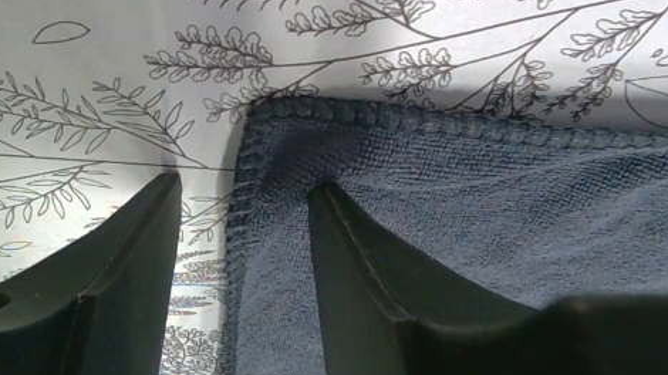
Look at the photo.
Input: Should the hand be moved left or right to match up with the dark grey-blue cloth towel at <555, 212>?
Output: right
